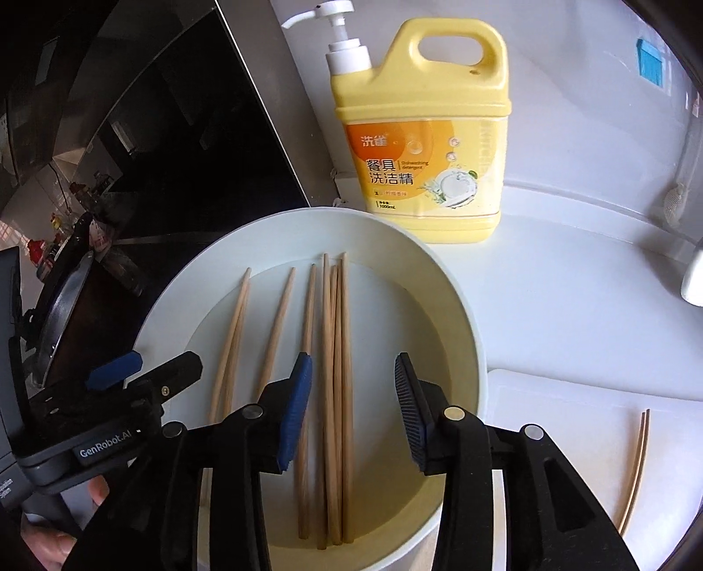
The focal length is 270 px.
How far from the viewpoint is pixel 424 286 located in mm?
190

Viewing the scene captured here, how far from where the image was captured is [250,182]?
27.4cm

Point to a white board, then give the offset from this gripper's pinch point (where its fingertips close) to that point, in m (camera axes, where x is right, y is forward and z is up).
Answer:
[571, 417], offset (0.162, 0.010, -0.051)

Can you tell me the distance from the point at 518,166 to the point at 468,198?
10.4 centimetres

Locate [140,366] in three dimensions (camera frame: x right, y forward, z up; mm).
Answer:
(-178, 169, -56)

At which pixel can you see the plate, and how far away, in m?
(457, 307), 0.150 m

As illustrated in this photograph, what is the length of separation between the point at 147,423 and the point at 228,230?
34.9 centimetres

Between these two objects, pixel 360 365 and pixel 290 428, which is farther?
pixel 360 365

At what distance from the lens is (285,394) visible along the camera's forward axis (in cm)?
8.6

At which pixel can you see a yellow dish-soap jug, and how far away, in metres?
[421, 145], 0.177 metres

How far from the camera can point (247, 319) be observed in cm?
24.8

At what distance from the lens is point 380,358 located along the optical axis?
19.7 cm

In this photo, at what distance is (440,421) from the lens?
0.233 feet

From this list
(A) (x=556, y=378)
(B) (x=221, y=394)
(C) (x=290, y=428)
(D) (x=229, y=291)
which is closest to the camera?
(C) (x=290, y=428)

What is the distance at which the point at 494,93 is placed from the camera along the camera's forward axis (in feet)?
0.41

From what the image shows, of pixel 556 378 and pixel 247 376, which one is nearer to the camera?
pixel 556 378

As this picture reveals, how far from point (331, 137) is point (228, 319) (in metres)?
0.24

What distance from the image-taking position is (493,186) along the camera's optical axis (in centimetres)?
19.6

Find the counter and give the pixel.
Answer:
(571,286)

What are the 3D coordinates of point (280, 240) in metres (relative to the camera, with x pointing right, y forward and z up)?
(-0.070, 0.252, 0.057)

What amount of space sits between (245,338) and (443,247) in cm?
21.7
